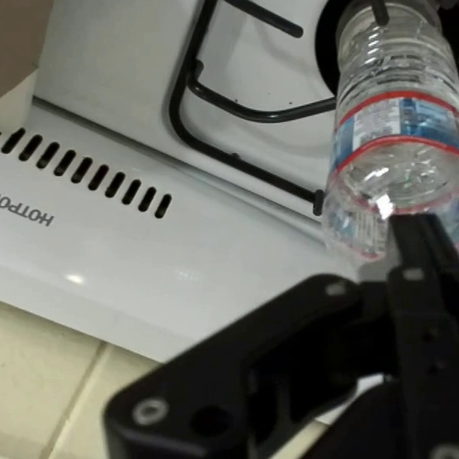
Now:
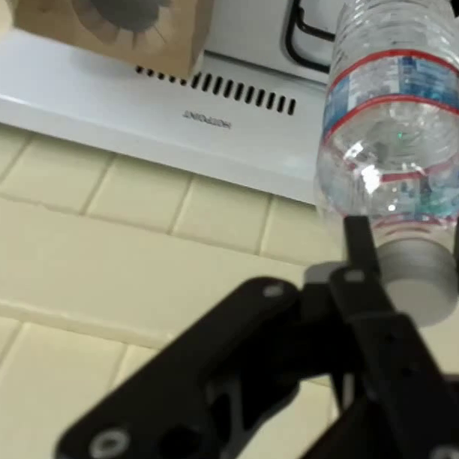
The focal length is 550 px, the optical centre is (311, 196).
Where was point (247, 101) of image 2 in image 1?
[91, 187]
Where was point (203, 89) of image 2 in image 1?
[21, 157]
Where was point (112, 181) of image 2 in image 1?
out of view
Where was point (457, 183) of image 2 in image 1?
moved
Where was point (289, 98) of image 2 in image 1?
[161, 192]
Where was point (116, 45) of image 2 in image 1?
out of view
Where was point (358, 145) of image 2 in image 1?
moved
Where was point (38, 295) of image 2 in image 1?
out of view
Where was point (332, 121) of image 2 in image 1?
moved
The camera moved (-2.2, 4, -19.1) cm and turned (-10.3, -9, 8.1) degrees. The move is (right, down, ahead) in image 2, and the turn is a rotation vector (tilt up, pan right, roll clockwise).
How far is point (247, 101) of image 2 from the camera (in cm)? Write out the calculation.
Same point in image 1: (91, 187)
Lens distortion: small
Corrected for the turn = (91, 187) rotated by (10.3, 9, -8.1) degrees = (178, 114)
Shift in x = 178 - 247 = -69 px
Pixels from centre = 178 - 311 = -133 px
Depth = (focal length × move right - pixels from centre × move ahead) / shift = (550 × (-2.2) - (-133) × (-19.1)) / (-69) = (-1210 - 2540.3) / (-69) = -3750.3 / (-69) = 54.4 cm
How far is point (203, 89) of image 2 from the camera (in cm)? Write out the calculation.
Same point in image 1: (21, 157)
Lens distortion: small
Corrected for the turn = (21, 157) rotated by (10.3, 9, -8.1) degrees = (110, 96)
Shift in x = 110 - 203 = -93 px
Pixels from centre = 110 - 311 = -201 px
Depth = (focal length × move right - pixels from centre × move ahead) / shift = (550 × (-2.2) - (-201) × (-19.1)) / (-93) = (-1210 - 3839.1) / (-93) = -5049.1 / (-93) = 54.3 cm
